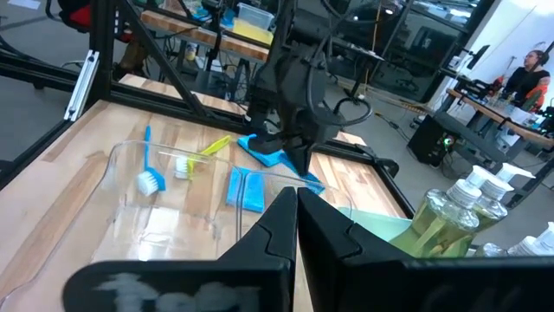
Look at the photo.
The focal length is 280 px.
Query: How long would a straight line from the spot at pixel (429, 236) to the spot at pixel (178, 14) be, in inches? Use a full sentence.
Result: Measured in 3D, the distance from the spot at pixel (429, 236) to the spot at pixel (178, 14) is 68.5 inches.
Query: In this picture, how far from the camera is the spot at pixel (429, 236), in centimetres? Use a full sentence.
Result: From where the picture was taken, the spot at pixel (429, 236) is about 33.9 centimetres away.
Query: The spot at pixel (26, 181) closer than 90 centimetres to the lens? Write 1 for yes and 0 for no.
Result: 1
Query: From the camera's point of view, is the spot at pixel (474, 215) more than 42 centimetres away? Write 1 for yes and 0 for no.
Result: 0
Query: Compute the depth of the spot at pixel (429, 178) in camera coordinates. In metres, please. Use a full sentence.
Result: The spot at pixel (429, 178) lies at roughly 3.317 metres from the camera.
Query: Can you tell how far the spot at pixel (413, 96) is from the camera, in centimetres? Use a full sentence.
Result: The estimated depth of the spot at pixel (413, 96) from the camera is 486.2 centimetres.
